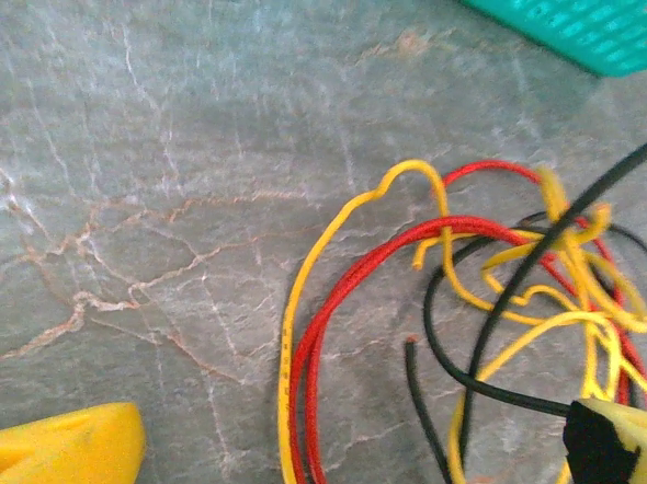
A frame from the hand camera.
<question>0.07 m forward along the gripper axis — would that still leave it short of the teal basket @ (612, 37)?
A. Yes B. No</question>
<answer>A. Yes</answer>
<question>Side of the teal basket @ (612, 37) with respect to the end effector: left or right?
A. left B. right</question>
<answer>B. right</answer>
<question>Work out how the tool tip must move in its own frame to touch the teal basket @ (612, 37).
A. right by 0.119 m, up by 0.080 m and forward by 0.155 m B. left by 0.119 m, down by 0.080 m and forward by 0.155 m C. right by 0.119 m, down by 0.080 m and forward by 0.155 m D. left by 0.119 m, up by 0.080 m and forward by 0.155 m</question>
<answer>A. right by 0.119 m, up by 0.080 m and forward by 0.155 m</answer>
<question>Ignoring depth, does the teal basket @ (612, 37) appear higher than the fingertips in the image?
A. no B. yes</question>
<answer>B. yes</answer>
